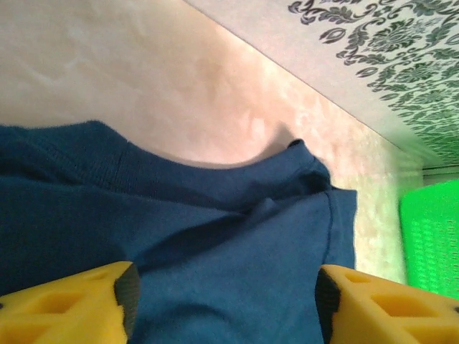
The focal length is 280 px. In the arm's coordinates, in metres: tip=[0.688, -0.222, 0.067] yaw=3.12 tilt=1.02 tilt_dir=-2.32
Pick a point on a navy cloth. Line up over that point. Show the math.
Navy cloth: pixel (228, 246)
Where the gripper would land: (180, 271)
Error right in the image ≈ 0.025 m
Error up in the image ≈ 0.010 m
Image right, in the arm's axes = (cos(yaw), sin(yaw)) = (cos(3.12), sin(3.12)) = (-1.000, 0.022)
Image up, in the arm's axes = (-sin(yaw), cos(yaw)) = (-0.022, -1.000)
Move = error right × image right + error up × image up = 0.025 × (-1.000, 0.022) + 0.010 × (-0.022, -1.000) = (-0.025, -0.009) m
Goal = tip + move = (0.688, -0.222) + (-0.025, -0.009) = (0.663, -0.231) m
Length of the move = √((-0.025)² + (-0.009)²) = 0.027 m
Lined up before moving (within 0.02 m)? 0.027 ≥ 0.02, so no
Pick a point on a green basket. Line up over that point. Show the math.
Green basket: pixel (429, 209)
Where the gripper would land: (180, 271)
Error right in the image ≈ 0.362 m
Error up in the image ≈ 0.051 m
Image right, in the arm's axes = (cos(yaw), sin(yaw)) = (cos(3.12), sin(3.12)) = (-1.000, 0.022)
Image up, in the arm's axes = (-sin(yaw), cos(yaw)) = (-0.022, -1.000)
Move = error right × image right + error up × image up = 0.362 × (-1.000, 0.022) + 0.051 × (-0.022, -1.000) = (-0.363, -0.043) m
Goal = tip + move = (0.688, -0.222) + (-0.363, -0.043) = (0.325, -0.265) m
Length of the move = √((-0.363)² + (-0.043)²) = 0.366 m
Lined up before moving (within 0.02 m)? 0.366 ≥ 0.02, so no
